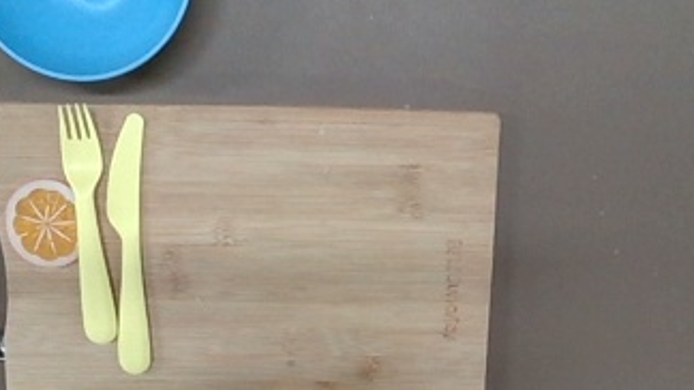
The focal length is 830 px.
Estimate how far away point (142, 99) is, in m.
0.546
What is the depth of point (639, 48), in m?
0.543
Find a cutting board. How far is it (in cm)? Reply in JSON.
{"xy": [320, 241], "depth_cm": 55.3}
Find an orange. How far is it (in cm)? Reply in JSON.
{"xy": [43, 204], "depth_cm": 54.2}
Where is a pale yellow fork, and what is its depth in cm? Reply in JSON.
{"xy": [82, 155], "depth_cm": 53.4}
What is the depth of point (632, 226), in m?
0.567
